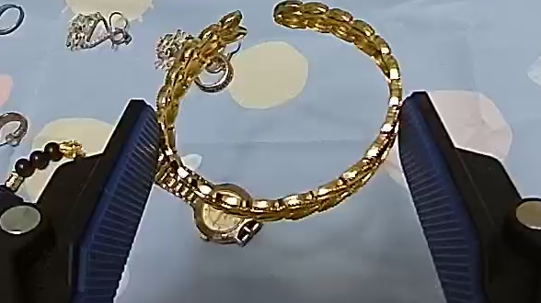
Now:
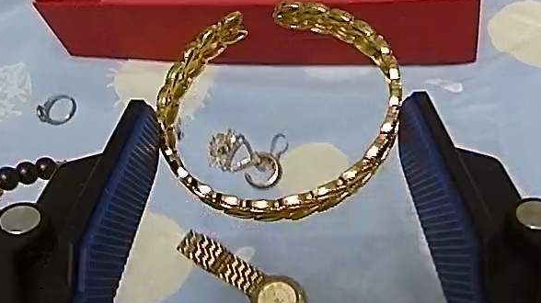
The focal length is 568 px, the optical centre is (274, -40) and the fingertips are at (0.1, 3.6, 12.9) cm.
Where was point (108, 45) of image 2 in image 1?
out of view
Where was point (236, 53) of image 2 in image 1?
out of view
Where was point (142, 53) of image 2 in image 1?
out of view
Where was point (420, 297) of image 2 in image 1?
[381, 213]
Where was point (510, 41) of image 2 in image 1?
out of view
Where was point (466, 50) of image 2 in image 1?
out of view
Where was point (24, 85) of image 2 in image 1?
out of view
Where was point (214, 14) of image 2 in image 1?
out of view
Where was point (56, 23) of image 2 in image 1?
out of view
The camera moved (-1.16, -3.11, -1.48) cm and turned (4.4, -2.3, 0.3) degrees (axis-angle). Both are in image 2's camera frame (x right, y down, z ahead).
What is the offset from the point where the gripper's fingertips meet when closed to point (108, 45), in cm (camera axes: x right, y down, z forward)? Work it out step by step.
Same point in image 1: out of view, so can't triangulate
Depth ≈ 31.4 cm
Right of the camera ≈ -9.5 cm
Down from the camera ≈ 4.9 cm
Offset = (right, down, depth) - fingertips = (-9.5, 4.9, 31.4) - (0.1, 3.6, 12.9) = (-9.6, 1.3, 18.5) cm
Between the fingers? no
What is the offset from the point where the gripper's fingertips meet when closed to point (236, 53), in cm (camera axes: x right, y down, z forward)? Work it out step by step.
Same point in image 1: out of view, so can't triangulate
Depth ≈ 29.3 cm
Right of the camera = (x - centre x) * depth / focal length = (236 - 274) * 29.3 / 568 = -2.0 cm
Down from the camera = (y - centre y) * depth / focal length = (53 - (-40)) * 29.3 / 568 = 4.8 cm
Offset = (right, down, depth) - fingertips = (-2.0, 4.8, 29.3) - (0.1, 3.6, 12.9) = (-2.1, 1.2, 16.4) cm
Between the fingers? no
